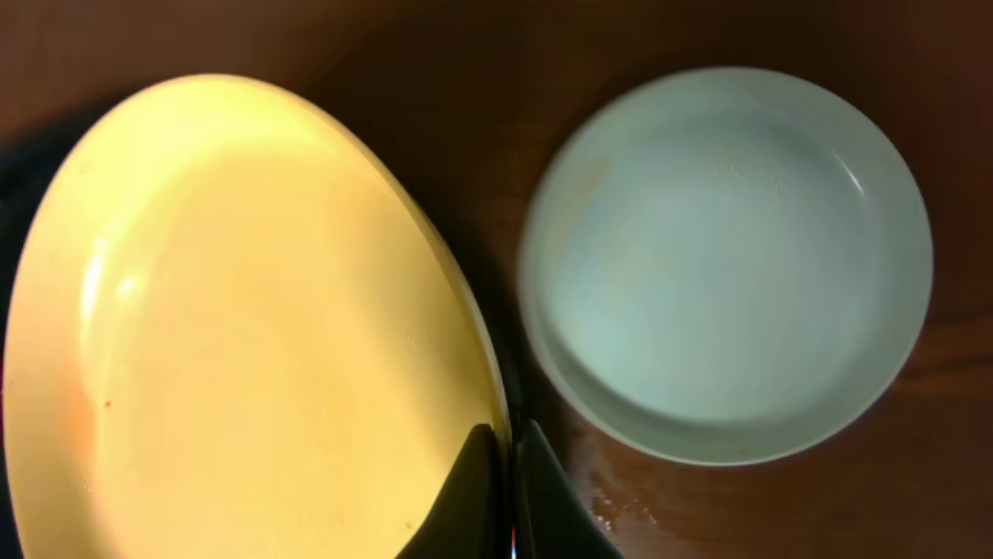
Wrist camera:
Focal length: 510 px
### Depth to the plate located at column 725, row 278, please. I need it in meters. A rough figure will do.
0.24

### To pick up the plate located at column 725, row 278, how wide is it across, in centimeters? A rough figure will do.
20

